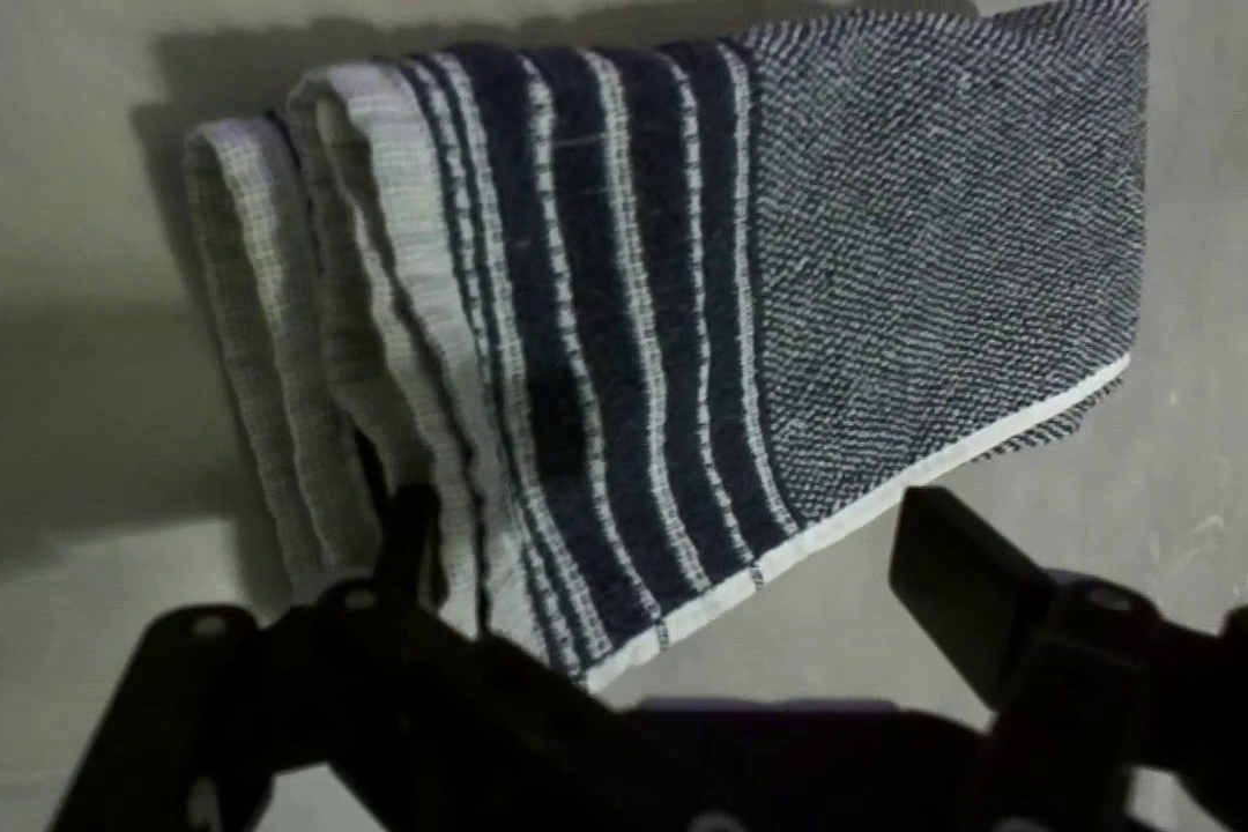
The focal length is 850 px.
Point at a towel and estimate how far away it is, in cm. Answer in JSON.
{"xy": [940, 254], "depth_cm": 26.4}
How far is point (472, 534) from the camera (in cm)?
16.1
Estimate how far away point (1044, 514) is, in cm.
40.1
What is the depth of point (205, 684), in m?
0.097
